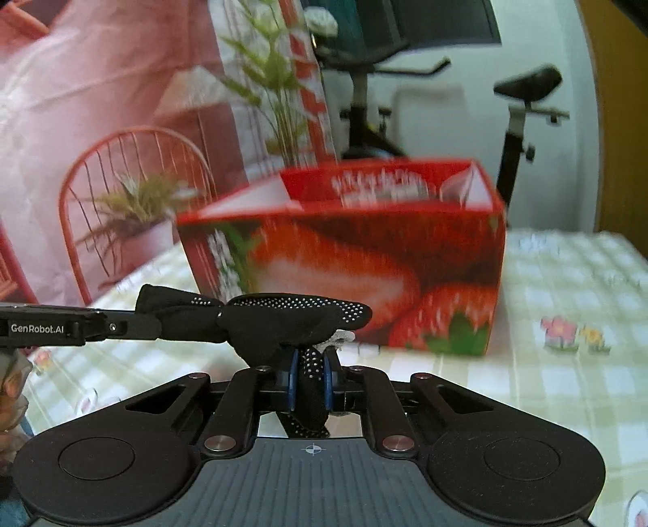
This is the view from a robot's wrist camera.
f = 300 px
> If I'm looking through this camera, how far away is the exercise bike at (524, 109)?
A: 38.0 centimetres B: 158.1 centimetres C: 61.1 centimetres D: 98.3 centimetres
C
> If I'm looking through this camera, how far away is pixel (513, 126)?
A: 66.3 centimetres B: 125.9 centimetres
A
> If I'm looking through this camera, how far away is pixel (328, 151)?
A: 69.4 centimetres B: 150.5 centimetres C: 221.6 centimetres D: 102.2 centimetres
D
